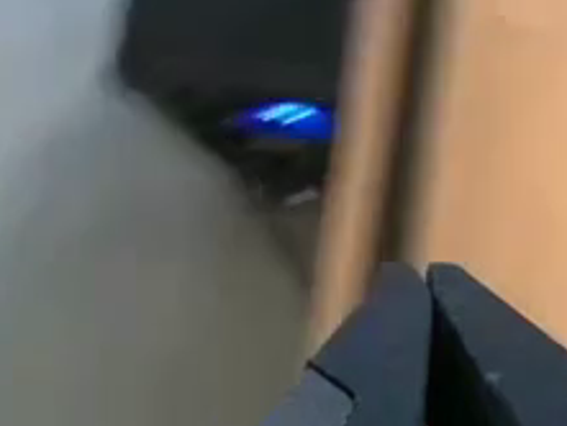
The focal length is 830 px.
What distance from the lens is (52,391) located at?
1.26 metres

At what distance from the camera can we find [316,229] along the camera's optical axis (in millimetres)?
1226

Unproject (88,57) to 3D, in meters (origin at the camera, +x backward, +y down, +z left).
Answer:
(-1.340, -0.249, 0.308)

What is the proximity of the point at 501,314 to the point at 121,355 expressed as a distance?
1.21 meters

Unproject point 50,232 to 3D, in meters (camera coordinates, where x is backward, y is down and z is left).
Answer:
(-1.302, 0.027, 0.352)

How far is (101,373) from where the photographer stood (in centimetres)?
125.1

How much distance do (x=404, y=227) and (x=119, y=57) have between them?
1.648 feet

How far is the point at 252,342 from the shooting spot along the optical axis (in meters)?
1.22

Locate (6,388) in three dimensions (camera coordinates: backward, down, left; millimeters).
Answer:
(-1273, 256, 404)

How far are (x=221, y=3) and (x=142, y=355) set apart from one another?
62.5cm

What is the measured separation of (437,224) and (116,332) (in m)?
0.94

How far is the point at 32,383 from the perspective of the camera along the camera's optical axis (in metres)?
1.27

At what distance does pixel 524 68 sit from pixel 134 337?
95.9 centimetres

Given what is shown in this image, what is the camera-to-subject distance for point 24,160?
1.33m

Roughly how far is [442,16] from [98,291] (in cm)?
97.0

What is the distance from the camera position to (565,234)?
1.213 ft

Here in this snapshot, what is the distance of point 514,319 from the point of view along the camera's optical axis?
0.09 meters

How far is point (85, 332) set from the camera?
1.26m
